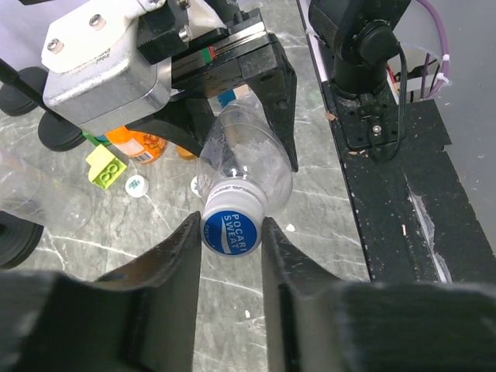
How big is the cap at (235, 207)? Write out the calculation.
Actual size ~ 3.7 cm
Edges: (226, 255), (241, 180)
Size in the image = sqrt((241 - 226)**2 + (255 - 180)**2) = 76 px
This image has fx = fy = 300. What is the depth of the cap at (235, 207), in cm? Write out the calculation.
Distance = focal length * actual size / size in the image = 300 * 3.7 / 76 = 14.6 cm
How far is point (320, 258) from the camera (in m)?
0.333
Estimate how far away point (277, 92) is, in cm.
17.2
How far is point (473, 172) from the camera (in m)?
0.326
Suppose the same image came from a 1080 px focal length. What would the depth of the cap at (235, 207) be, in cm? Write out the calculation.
Distance = focal length * actual size / size in the image = 1080 * 3.7 / 76 = 52.6 cm
